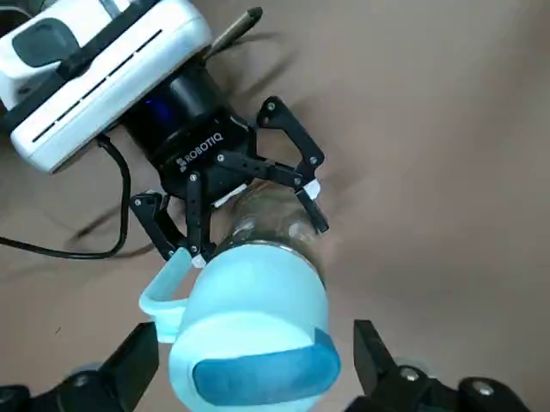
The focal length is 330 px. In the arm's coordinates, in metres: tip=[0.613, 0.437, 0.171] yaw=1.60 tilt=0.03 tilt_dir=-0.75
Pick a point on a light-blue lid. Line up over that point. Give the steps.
Light-blue lid: pixel (249, 343)
Spot straight below the gripper: (257, 323)
Gap right in the image ≈ -0.001 m
Gap up in the image ≈ 0.011 m, after correcting for the viewing angle (in raw pixels, the point is below the landing spot)
Image right, in the arm's axes = (cos(yaw), sin(yaw)) = (cos(1.60), sin(1.60)) = (-0.029, 1.000)
Image up, in the arm's axes = (-sin(yaw), cos(yaw)) = (-1.000, -0.029)
Move = gap right × image right + gap up × image up = -0.001 × (-0.029, 1.000) + 0.011 × (-1.000, -0.029) = (-0.011, -0.001) m
Goal = tip + move = (0.613, 0.437) + (-0.011, -0.001) = (0.602, 0.436) m
Length of the move = √((-0.011)² + (-0.001)²) = 0.011 m
Already lined up (within 0.02 m)? 0.011 < 0.02, so yes
